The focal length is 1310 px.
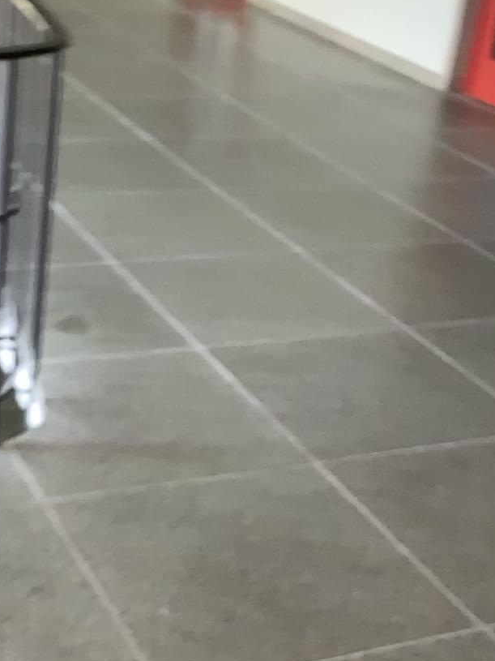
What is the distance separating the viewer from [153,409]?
3289 mm

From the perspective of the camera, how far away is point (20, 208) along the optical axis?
303cm

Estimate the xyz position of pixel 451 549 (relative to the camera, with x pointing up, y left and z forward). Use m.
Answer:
(-0.48, -0.44, 2.85)

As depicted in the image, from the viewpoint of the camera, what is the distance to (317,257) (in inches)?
176

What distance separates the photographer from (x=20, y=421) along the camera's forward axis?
123 inches

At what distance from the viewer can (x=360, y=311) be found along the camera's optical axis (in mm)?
4074

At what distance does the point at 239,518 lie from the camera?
2.85m

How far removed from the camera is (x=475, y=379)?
370 cm

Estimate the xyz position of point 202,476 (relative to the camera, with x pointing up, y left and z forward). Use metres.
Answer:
(-0.34, 0.10, 3.01)

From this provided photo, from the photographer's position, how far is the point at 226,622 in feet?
8.18

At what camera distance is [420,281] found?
439cm
